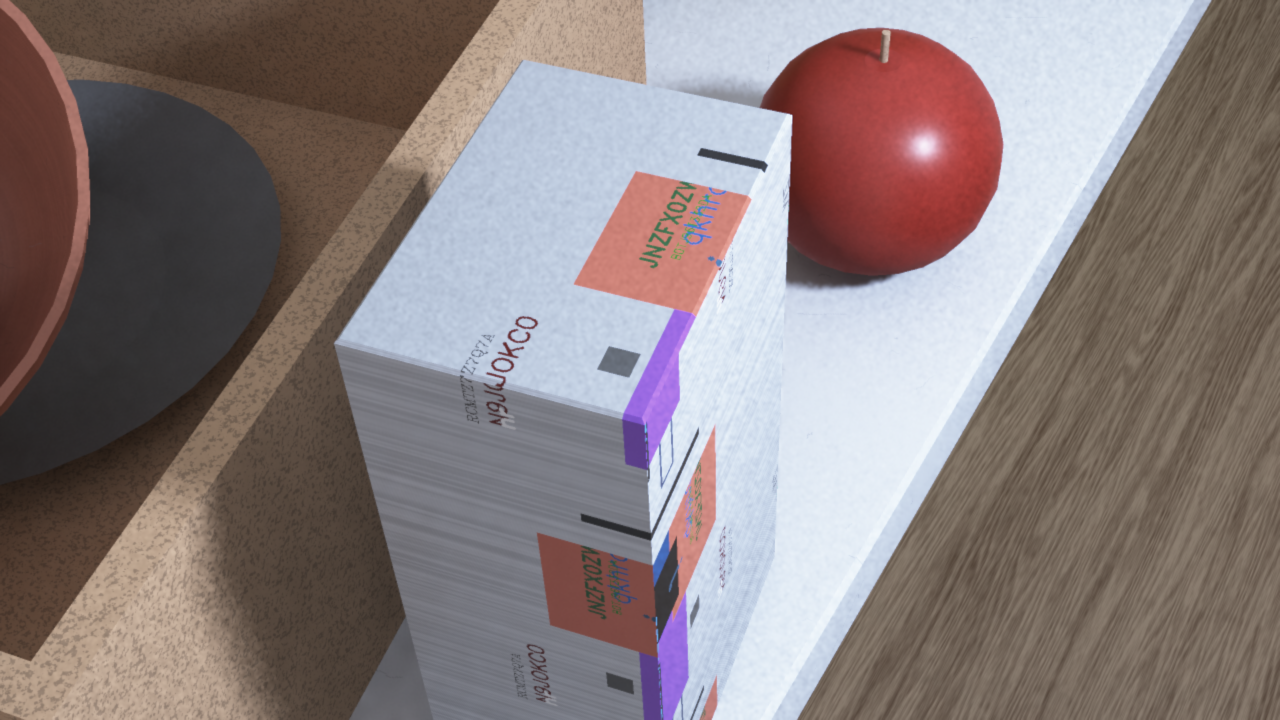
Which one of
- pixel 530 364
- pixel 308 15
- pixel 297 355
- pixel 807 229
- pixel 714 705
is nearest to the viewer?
pixel 530 364

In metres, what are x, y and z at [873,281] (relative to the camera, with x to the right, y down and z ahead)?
(0.075, -0.025, 0.526)

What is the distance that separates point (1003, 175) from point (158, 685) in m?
0.344

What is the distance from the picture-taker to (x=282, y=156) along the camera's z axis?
0.574 metres

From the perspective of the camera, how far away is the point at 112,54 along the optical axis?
1.996 feet

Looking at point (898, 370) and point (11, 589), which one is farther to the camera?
point (898, 370)

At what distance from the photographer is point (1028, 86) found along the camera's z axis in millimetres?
589

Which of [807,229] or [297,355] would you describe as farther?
[807,229]

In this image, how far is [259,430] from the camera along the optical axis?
342 mm

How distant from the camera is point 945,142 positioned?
1.568 feet

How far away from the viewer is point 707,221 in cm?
31.6

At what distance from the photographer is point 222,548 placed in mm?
339

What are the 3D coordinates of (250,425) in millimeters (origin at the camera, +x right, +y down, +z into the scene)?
(-81, 14, 338)

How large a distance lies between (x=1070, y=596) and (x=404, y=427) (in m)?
1.336

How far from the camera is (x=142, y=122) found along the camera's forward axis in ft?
1.861

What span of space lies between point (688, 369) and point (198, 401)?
0.242m

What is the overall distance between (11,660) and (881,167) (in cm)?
27.8
